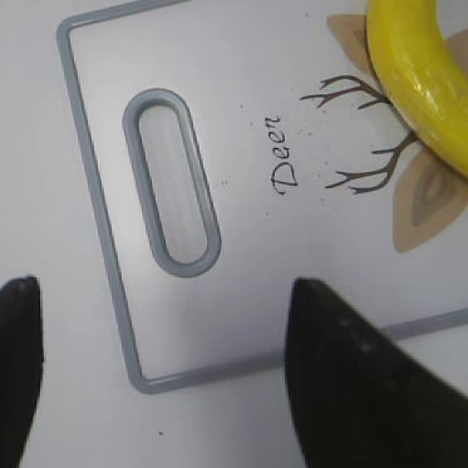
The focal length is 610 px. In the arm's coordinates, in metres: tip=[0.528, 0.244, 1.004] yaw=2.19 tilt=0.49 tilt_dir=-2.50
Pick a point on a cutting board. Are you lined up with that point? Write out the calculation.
Cutting board: pixel (254, 164)
Going straight down, the gripper lands at: (163, 270)
Offset right in the image ≈ 0.052 m
Offset up in the image ≈ 0.061 m
Image right, in the arm's axes = (cos(yaw), sin(yaw)) = (cos(2.19), sin(2.19)) = (-0.580, 0.814)
Image up, in the arm's axes = (-sin(yaw), cos(yaw)) = (-0.814, -0.580)
Move = offset right · image right + offset up · image up = 0.052 · (-0.580, 0.814) + 0.061 · (-0.814, -0.580) = (-0.080, 0.007) m
Target = tip + move = (0.528, 0.244) + (-0.080, 0.007) = (0.448, 0.251) m
Distance to move = √((-0.080)² + 0.007²) = 0.080 m
Lined up (within 0.02 m)? 0.080 ≥ 0.02, so no
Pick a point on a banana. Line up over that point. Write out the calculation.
Banana: pixel (423, 80)
Going straight down, the gripper lands at: (163, 270)
Offset right in the image ≈ 0.134 m
Offset up in the image ≈ 0.101 m
Image right, in the arm's axes = (cos(yaw), sin(yaw)) = (cos(2.19), sin(2.19)) = (-0.580, 0.814)
Image up, in the arm's axes = (-sin(yaw), cos(yaw)) = (-0.814, -0.580)
Move = offset right · image right + offset up · image up = 0.134 · (-0.580, 0.814) + 0.101 · (-0.814, -0.580) = (-0.160, 0.050) m
Target = tip + move = (0.528, 0.244) + (-0.160, 0.050) = (0.368, 0.294) m
Distance to move = √((-0.160)² + 0.050²) = 0.168 m
Lined up already (within 0.02 m)? 0.168 ≥ 0.02, so no
